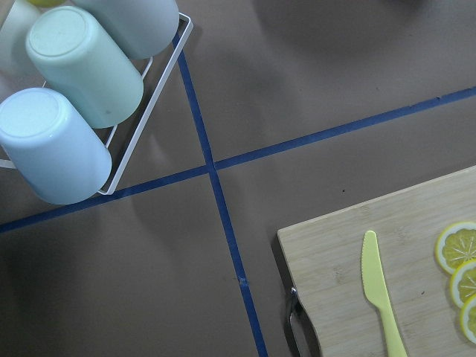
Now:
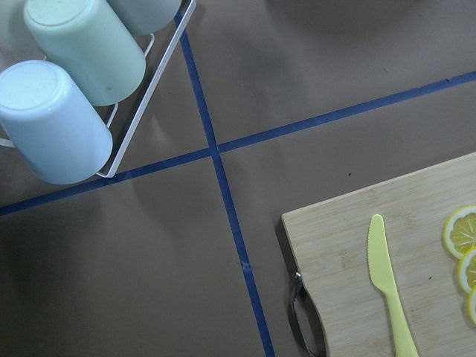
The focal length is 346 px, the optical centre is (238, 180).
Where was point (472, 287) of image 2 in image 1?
[465, 302]
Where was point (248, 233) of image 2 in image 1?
[245, 248]
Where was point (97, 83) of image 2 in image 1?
[96, 108]
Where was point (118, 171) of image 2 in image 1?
[117, 188]
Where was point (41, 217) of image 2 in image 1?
[42, 233]
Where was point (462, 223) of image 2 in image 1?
[453, 239]
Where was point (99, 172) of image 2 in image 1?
[99, 190]
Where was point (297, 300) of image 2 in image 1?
[293, 314]
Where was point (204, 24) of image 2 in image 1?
[201, 45]
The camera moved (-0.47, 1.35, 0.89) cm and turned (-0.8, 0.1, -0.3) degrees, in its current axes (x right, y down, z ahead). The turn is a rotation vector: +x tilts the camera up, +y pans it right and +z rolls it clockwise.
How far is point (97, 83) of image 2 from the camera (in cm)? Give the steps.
Same point in image 1: (96, 108)
Lens distortion: small
Corrected for the turn = (96, 108) rotated by (0.8, -0.1, 0.3) degrees = (95, 102)
Disparity in y = 102 - 83 = 19 px
Pixels from centre = 102 - 180 = -78 px
Depth = (focal length * move down - pixels from centre * move ahead) / disparity = (346 * 1.35 - (-78) * 0.89) / 19 = (467.1 - (-69.42)) / 19 = 536.52 / 19 = 28.2 cm
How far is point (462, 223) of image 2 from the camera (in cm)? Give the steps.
Same point in image 1: (453, 239)
Lens distortion: small
Corrected for the turn = (453, 239) rotated by (0.8, -0.1, 0.3) degrees = (451, 235)
Disparity in y = 235 - 223 = 12 px
Pixels from centre = 235 - 180 = 55 px
Depth = (focal length * move down - pixels from centre * move ahead) / disparity = (346 * 1.35 - 55 * 0.89) / 12 = (467.1 - 48.95) / 12 = 418.15 / 12 = 34.8 cm
